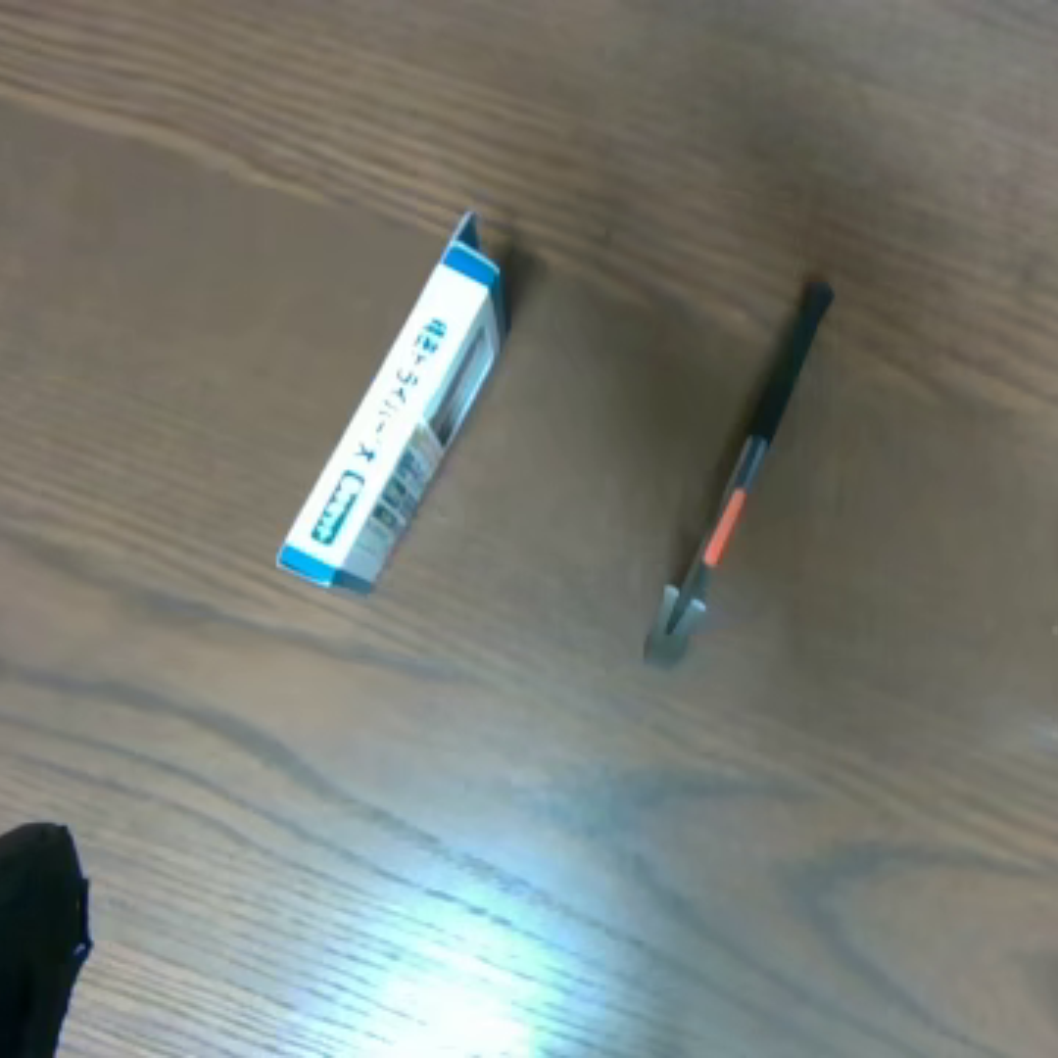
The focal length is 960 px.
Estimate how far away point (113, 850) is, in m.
0.392
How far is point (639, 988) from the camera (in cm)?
38.4
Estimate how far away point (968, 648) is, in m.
0.408
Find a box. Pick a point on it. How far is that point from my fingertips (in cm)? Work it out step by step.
Where the fingertips would meet: pixel (602, 868), depth ≈ 9.5 cm
Box: pixel (412, 412), depth ≈ 34.5 cm
Ahead = object depth - fingertip depth = 34.5 - 9.5 = 25.0 cm
Right of the fingertips ≈ -7.1 cm
Down from the fingertips ≈ -7.6 cm
Total distance = sqrt(ahead^2 + right^2 + down^2) = sqrt(25.0^2 + (-7.1)^2 + (-7.6)^2) = 27.1 cm
